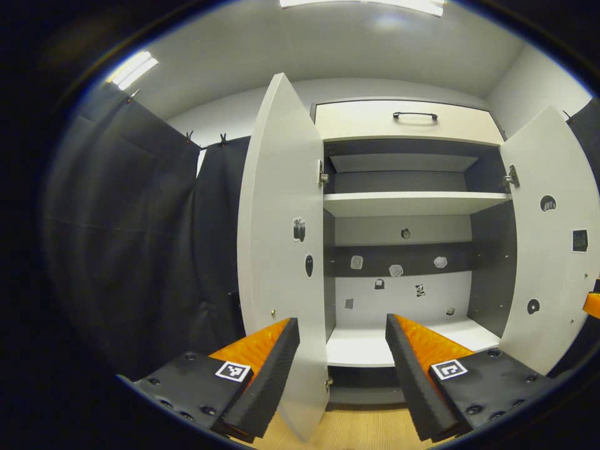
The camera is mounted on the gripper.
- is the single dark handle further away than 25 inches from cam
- No
